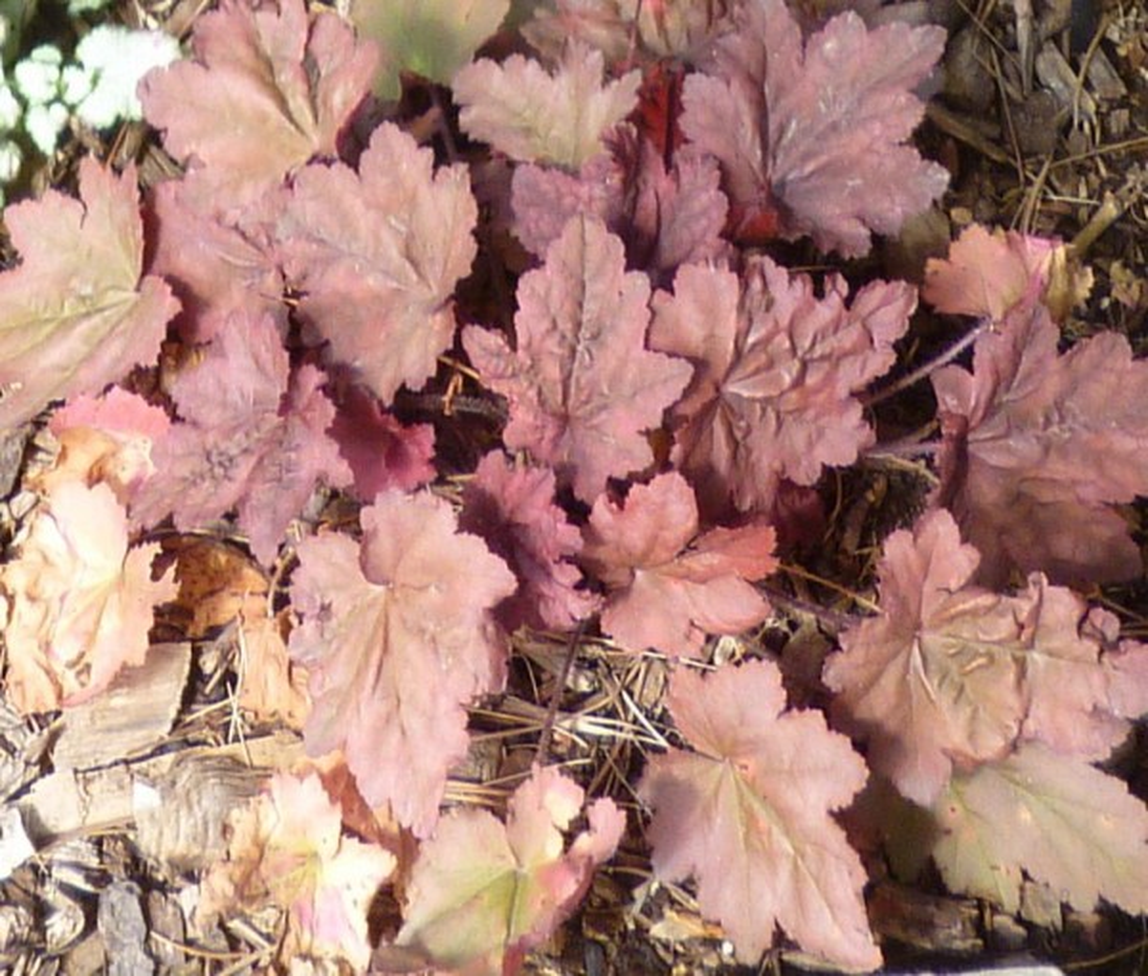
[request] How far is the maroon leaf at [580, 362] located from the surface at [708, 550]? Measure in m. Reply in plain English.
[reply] Between the maroon leaf at [580, 362] and the surface at [708, 550], the distance is 0.060m.
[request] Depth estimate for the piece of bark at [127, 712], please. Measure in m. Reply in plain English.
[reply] Measured from the camera, the piece of bark at [127, 712] is 0.517m away.
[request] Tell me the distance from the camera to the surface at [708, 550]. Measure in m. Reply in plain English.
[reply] The distance from the camera to the surface at [708, 550] is 0.475m.
